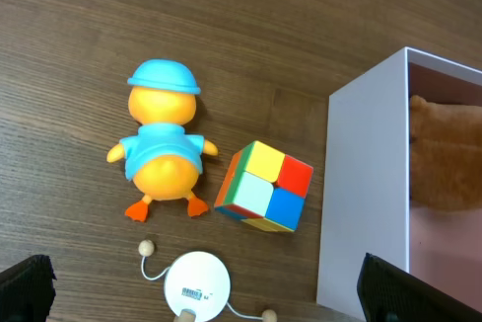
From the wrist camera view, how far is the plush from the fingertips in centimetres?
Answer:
About 26.7 cm from the plush.
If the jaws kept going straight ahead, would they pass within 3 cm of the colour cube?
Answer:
no
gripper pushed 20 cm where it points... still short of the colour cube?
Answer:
no
